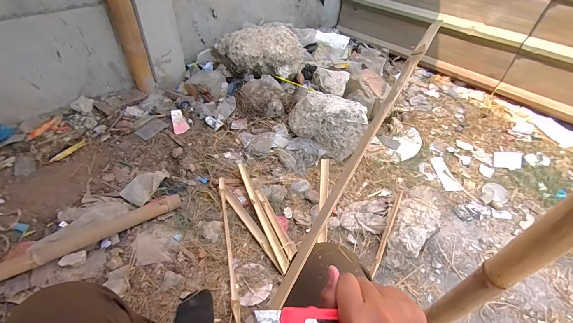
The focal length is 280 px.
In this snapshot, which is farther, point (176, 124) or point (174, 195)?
point (176, 124)

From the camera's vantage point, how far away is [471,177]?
1200 millimetres

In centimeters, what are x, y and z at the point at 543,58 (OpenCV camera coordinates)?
(125.8, -50.4, 135.0)

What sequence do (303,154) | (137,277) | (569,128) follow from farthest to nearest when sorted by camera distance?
(569,128), (303,154), (137,277)

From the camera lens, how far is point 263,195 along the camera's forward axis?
1012mm

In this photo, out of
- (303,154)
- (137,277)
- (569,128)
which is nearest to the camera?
(137,277)

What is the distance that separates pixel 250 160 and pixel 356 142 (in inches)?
18.02

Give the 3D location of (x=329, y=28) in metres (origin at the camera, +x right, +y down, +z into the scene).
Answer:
(0.310, -0.965, 2.007)

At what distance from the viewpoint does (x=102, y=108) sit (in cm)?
127.2

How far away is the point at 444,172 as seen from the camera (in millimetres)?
1216

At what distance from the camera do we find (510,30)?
141.6 centimetres

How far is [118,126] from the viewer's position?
120.5cm

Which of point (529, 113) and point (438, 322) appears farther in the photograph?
point (529, 113)

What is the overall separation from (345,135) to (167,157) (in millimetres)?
751

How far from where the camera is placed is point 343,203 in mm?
1077

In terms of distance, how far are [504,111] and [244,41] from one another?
4.678ft

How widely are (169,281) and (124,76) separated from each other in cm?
103.8

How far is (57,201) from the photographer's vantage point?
95.1cm

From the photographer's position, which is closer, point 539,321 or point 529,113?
point 539,321

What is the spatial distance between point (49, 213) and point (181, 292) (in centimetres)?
54.5

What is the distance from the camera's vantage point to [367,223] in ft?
3.307

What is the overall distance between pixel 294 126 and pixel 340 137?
0.212 meters

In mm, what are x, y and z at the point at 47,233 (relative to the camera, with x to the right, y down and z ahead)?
(-750, 225, 866)
